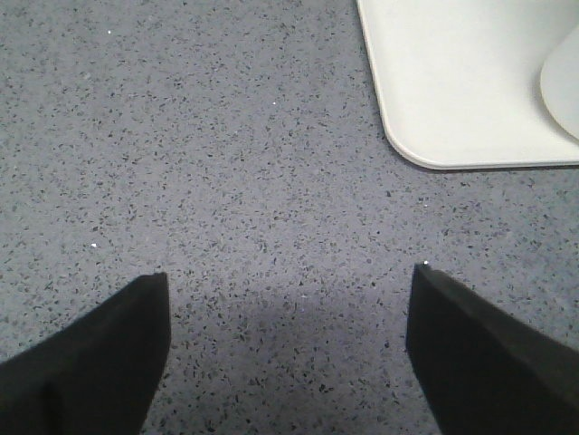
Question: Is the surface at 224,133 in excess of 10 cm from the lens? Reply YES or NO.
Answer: YES

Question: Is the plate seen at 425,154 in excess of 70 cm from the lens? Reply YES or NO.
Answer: NO

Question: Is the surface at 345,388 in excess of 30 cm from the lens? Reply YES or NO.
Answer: NO

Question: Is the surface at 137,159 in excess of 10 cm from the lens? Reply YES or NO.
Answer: YES

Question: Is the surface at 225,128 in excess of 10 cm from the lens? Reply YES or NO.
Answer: YES

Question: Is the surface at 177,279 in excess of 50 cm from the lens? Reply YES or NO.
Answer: NO

